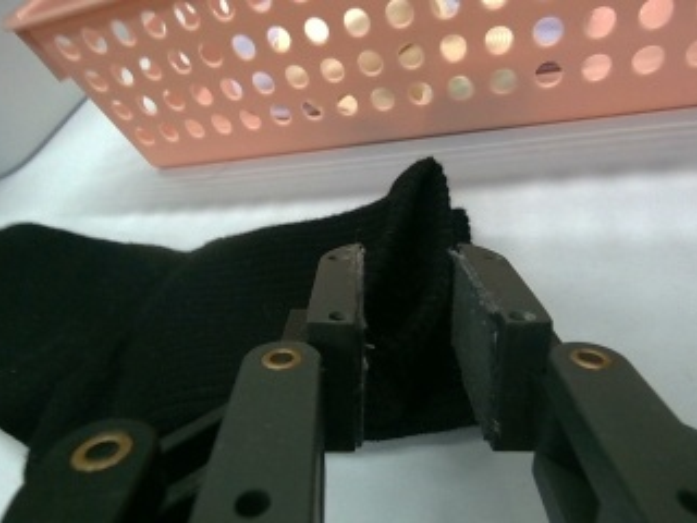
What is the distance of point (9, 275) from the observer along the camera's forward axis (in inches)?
8.44

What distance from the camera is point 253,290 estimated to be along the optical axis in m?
0.148

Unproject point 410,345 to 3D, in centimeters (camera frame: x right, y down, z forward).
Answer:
(1.3, 1.8, 10.0)

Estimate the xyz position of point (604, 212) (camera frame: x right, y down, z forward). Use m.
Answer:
(0.079, -0.015, 0.142)

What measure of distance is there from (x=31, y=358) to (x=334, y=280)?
0.490ft

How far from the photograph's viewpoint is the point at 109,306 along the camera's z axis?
186 millimetres

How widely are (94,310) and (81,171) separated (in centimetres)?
13.1

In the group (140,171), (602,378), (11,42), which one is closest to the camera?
(602,378)

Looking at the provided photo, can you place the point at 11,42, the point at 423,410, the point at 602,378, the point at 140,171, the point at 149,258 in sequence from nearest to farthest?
the point at 602,378 < the point at 423,410 < the point at 149,258 < the point at 140,171 < the point at 11,42

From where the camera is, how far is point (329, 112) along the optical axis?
191mm

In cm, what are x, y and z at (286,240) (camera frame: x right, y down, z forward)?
(-2.0, -0.7, 15.5)

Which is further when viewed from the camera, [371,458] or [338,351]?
[371,458]

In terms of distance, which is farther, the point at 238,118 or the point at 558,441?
the point at 238,118

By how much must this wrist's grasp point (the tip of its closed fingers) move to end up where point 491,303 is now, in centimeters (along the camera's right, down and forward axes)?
(0.9, 0.1, -3.5)

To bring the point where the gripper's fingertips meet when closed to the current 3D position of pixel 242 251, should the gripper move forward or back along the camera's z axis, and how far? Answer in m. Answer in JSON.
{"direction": "forward", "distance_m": 0.046}

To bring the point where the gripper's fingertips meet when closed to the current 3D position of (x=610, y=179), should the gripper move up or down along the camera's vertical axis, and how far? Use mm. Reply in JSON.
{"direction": "up", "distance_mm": 33}

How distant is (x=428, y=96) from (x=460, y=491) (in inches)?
5.21

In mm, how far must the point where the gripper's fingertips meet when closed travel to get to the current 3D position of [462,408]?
30

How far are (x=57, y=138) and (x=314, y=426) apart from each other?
34.2cm

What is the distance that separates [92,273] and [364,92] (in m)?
0.134

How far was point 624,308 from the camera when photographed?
0.122 meters

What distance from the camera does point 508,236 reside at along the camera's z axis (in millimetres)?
149

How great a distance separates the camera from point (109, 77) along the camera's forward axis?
0.662 feet

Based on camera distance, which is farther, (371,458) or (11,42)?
(11,42)

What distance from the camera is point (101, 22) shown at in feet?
0.591

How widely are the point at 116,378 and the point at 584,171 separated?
16.9 centimetres

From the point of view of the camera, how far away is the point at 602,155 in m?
0.156
